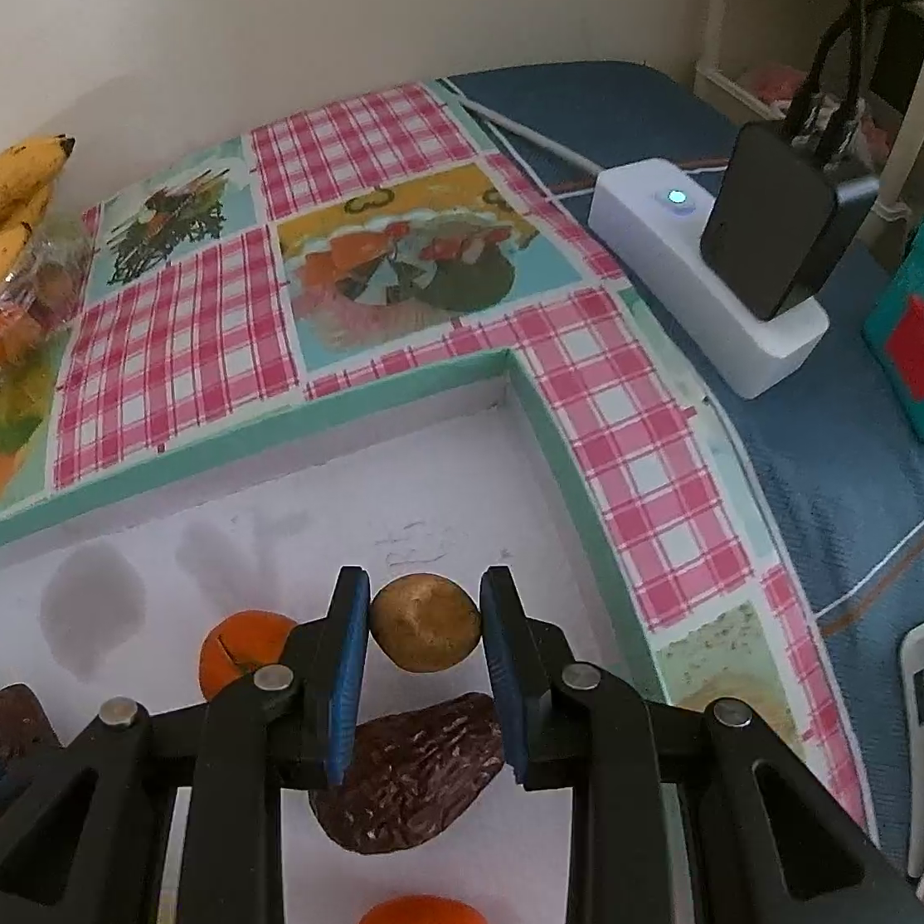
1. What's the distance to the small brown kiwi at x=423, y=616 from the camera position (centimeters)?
Measured from the camera, the small brown kiwi at x=423, y=616 is 11.0 cm away.
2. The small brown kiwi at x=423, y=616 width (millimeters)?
A gripper closing on the small brown kiwi at x=423, y=616 needs an opening of about 23 mm.
